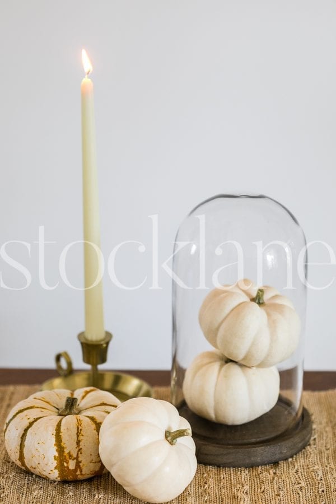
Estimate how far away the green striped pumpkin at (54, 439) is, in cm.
110.3
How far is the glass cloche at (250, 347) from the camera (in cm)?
119.2
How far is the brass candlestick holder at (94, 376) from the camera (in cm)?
129.7
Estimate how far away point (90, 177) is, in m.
1.229
